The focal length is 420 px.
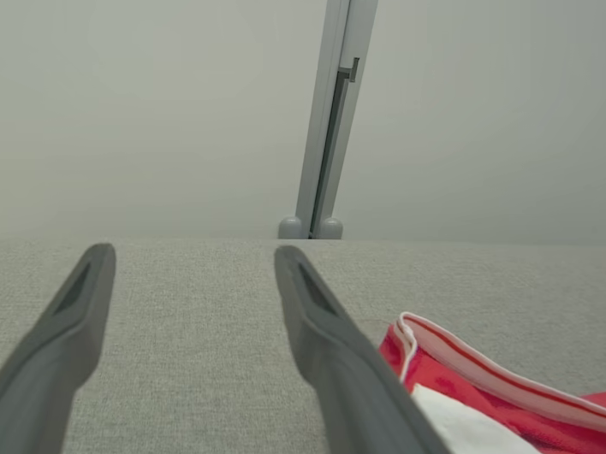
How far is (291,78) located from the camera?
63.6 cm

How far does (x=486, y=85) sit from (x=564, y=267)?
0.361 metres

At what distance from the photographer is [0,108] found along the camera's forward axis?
566 millimetres

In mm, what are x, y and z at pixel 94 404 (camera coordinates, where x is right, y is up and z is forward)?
(-114, -99, 213)

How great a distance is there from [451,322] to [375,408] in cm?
27.8

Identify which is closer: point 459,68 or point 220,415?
point 220,415

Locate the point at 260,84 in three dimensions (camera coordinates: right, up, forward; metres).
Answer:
(-0.063, 0.216, 0.630)

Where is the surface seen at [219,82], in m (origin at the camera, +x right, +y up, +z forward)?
(-0.123, 0.218, 0.616)

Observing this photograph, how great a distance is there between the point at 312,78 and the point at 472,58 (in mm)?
233

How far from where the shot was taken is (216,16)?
0.573 meters

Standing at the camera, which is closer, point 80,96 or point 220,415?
point 220,415

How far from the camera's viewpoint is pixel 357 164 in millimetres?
726

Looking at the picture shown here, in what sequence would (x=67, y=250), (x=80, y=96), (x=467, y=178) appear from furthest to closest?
(x=467, y=178)
(x=80, y=96)
(x=67, y=250)

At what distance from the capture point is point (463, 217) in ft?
2.658

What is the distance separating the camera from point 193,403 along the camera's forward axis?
0.740 feet

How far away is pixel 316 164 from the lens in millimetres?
711

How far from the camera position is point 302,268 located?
0.095 m

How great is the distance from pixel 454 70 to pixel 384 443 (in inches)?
27.54

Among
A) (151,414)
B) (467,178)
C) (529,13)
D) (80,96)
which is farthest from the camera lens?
(467,178)

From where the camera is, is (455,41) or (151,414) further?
(455,41)

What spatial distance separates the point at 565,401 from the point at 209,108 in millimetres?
553

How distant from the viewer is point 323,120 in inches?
26.69

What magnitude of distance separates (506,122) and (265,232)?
416 millimetres
